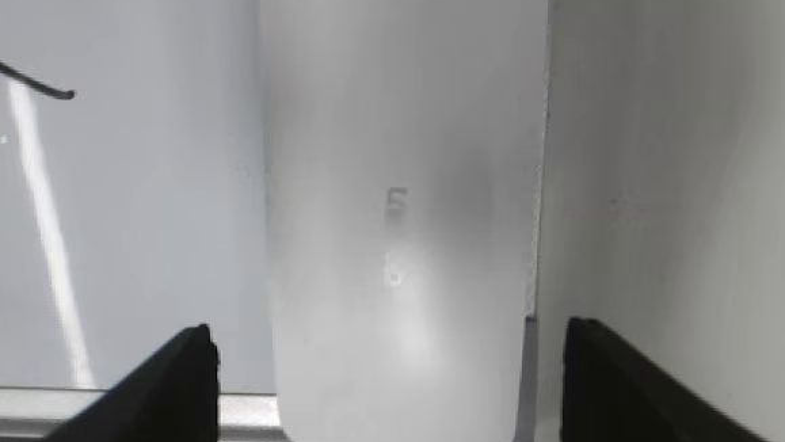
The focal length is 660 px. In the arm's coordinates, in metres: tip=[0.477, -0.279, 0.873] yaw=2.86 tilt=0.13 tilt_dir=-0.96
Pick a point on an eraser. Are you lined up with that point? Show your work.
Eraser: pixel (397, 198)
Going straight down, the gripper lands at: (400, 283)
Gap right in the picture ≈ 0.000 m
Gap up in the picture ≈ 0.020 m
Picture right, in the arm's axes = (cos(yaw), sin(yaw)) = (cos(2.86), sin(2.86)) = (-0.961, 0.278)
Picture up, in the arm's axes = (-sin(yaw), cos(yaw)) = (-0.278, -0.961)
Move = gap right × picture right + gap up × picture up = 0.000 × (-0.961, 0.278) + 0.020 × (-0.278, -0.961) = (-0.006, -0.019) m
Target = tip + move = (0.477, -0.279) + (-0.006, -0.019) = (0.471, -0.298) m
Distance to move = √((-0.006)² + (-0.019)²) = 0.01992 m
Lined up (within 0.02 m)? 0.01992 < 0.02, so yes
